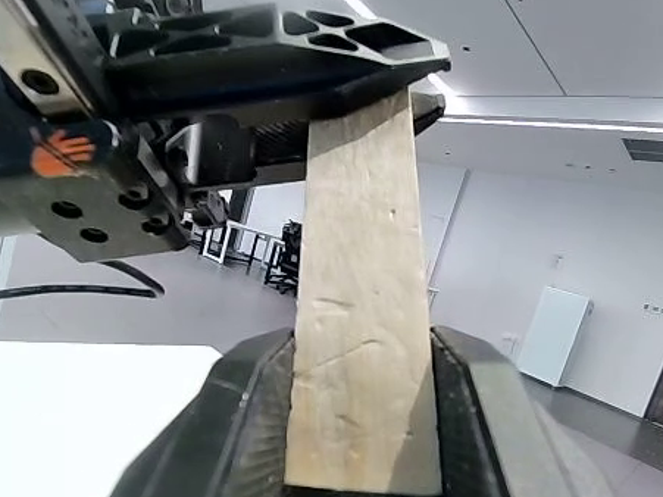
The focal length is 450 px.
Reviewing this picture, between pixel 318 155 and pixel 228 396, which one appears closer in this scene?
pixel 228 396

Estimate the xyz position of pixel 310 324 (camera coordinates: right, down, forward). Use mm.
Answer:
(-4, 16, 95)

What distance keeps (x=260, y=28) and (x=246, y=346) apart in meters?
0.08

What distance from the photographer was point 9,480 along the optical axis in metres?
0.37

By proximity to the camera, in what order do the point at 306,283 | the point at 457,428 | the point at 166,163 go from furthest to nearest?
the point at 166,163, the point at 306,283, the point at 457,428

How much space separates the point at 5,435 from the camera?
1.379 ft

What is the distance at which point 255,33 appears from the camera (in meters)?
0.12

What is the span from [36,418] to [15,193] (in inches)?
17.72

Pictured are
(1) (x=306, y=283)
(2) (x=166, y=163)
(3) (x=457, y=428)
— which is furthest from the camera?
(2) (x=166, y=163)

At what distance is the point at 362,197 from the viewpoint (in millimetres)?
111

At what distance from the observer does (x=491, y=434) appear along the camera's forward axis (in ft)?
0.19

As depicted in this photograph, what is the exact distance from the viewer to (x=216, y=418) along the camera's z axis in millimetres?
64

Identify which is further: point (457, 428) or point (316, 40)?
point (316, 40)

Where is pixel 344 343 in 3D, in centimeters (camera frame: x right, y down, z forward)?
(0.3, 2.0, 9.2)

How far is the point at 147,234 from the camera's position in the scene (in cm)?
13.6

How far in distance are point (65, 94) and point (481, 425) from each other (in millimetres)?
109

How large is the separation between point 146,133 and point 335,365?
7.9 cm

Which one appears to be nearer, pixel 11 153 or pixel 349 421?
pixel 349 421

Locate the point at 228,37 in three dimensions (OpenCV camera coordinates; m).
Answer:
(-0.025, -0.051, 0.120)

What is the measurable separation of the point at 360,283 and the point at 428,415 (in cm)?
3.2

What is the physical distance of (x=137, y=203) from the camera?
12.6cm

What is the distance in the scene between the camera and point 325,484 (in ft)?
0.25
